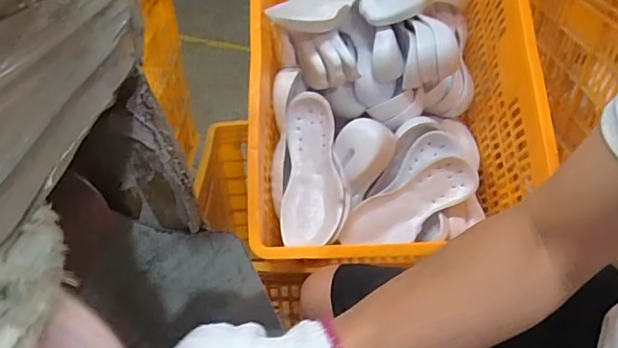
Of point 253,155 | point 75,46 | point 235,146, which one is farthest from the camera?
point 235,146

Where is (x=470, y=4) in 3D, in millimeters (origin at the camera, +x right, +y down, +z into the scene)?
(356, -374, 1058)

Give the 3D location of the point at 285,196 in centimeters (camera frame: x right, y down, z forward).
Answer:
(-4.3, 4.1, 88.0)

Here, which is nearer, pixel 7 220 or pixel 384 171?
pixel 7 220

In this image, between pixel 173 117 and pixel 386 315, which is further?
pixel 173 117

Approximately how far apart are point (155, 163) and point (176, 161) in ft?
0.095

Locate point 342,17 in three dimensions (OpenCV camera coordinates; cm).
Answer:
(6.3, -29.2, 89.6)

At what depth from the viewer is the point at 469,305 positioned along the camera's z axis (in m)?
0.339

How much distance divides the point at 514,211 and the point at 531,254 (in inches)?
1.49

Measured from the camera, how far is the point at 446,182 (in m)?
0.927

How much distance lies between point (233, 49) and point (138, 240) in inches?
83.82

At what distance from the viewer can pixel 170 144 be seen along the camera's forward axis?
0.485 metres

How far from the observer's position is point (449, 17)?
1.063 metres

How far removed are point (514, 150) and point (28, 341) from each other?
2.651 ft

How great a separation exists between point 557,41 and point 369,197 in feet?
1.510

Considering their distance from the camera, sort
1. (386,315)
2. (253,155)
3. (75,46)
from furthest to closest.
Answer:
(253,155), (386,315), (75,46)

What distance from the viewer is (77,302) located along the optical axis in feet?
0.839

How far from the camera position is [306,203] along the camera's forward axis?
34.84 inches

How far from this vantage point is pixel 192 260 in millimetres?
570

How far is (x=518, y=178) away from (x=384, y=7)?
39.9 centimetres

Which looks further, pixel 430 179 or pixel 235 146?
pixel 235 146

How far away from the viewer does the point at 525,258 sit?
35.0 cm

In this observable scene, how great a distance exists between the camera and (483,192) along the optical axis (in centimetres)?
101.7
